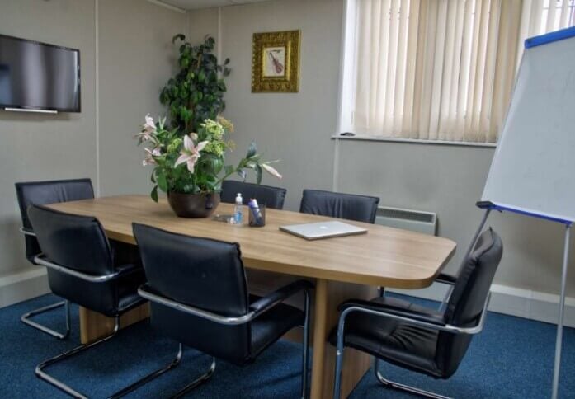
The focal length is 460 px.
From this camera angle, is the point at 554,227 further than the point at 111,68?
No

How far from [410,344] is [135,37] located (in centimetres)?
358

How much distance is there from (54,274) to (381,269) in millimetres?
1602

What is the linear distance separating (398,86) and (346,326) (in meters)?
2.43

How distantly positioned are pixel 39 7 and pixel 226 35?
167cm

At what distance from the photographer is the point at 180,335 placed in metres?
1.80

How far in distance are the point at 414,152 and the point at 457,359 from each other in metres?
2.22

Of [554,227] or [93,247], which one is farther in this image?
[554,227]

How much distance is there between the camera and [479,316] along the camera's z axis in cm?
174

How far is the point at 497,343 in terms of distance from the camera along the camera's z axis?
290 cm

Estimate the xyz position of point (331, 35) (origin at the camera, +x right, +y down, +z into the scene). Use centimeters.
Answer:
(37, -140, 388)

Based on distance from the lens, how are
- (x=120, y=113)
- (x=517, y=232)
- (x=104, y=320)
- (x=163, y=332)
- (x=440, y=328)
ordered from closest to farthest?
(x=440, y=328) → (x=163, y=332) → (x=104, y=320) → (x=517, y=232) → (x=120, y=113)

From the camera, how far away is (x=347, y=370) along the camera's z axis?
2.21 meters

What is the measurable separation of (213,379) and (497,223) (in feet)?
7.67

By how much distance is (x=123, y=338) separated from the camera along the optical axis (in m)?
2.76

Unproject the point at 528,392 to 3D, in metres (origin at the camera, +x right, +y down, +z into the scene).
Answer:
(1.24, 1.00, 2.35)

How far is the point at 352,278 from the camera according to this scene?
1645 mm

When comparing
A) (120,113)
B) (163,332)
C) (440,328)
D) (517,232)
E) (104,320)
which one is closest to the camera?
(440,328)

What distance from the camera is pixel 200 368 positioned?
2.45 meters

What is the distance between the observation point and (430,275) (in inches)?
65.4

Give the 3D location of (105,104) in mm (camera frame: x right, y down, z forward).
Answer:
(-1557, -814, 3891)

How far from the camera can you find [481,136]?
345 centimetres

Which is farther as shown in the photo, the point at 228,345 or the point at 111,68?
the point at 111,68
